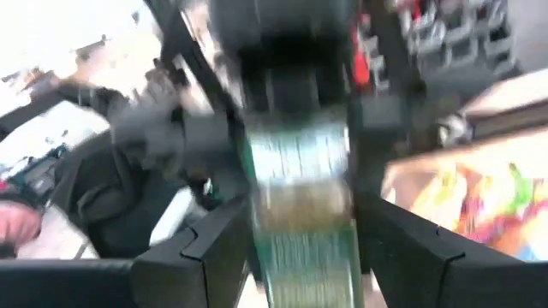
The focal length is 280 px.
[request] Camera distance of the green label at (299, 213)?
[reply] 3.9in
